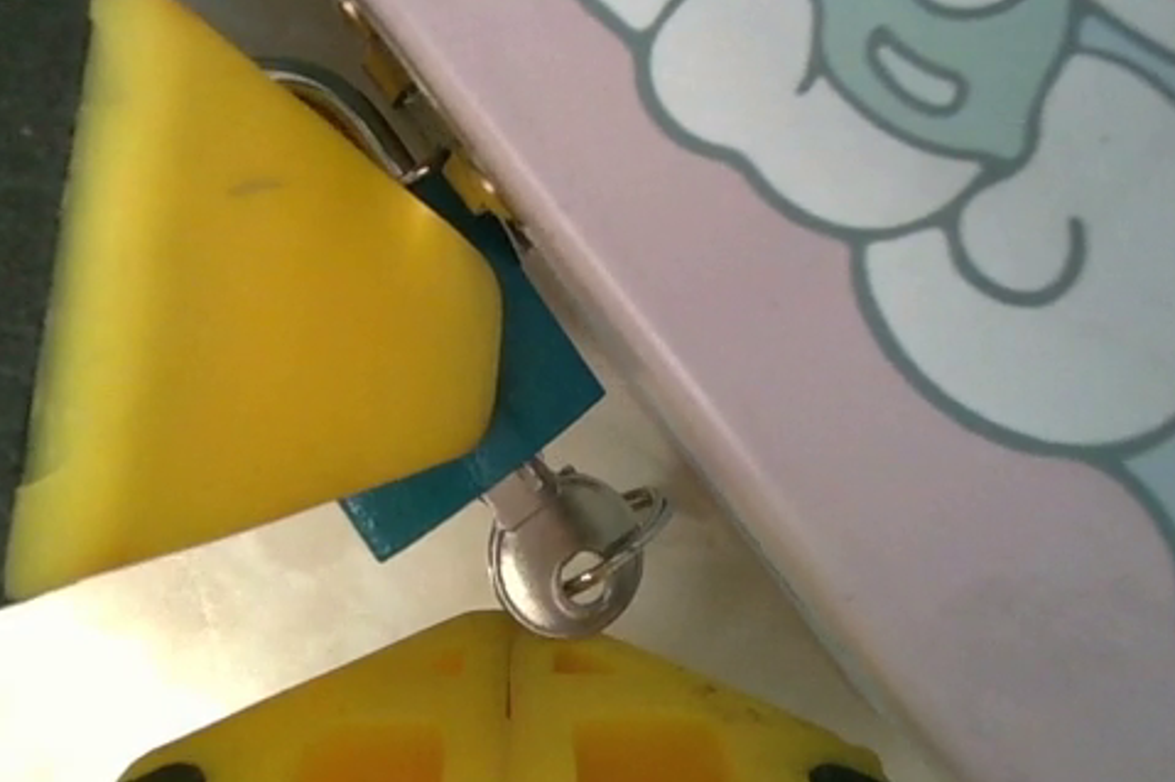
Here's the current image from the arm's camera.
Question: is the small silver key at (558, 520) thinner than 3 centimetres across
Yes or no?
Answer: yes

